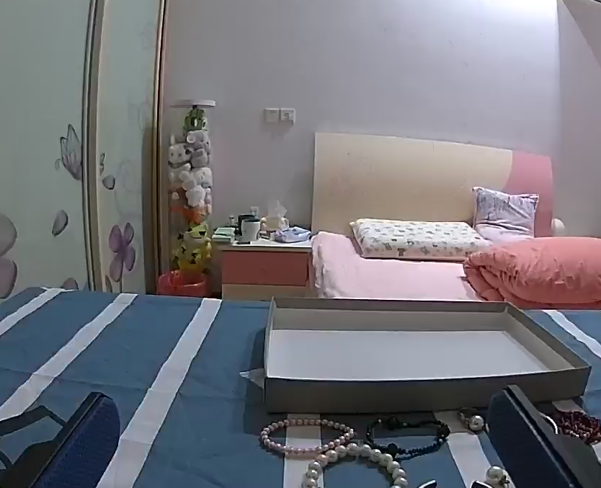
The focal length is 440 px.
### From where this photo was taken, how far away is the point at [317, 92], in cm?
236.8

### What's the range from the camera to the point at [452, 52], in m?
2.335

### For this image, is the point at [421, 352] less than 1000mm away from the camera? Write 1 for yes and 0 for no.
1

